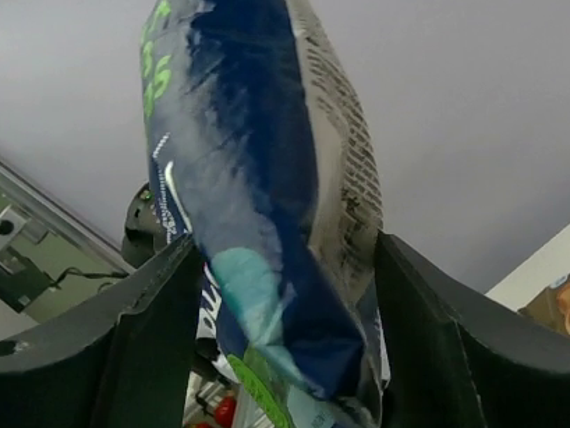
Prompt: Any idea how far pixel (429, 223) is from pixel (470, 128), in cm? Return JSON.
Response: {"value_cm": 14.7}

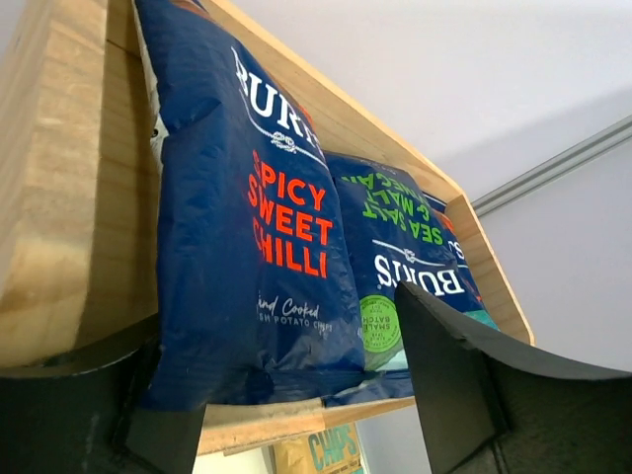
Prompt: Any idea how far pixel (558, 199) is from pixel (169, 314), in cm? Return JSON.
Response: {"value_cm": 79.7}

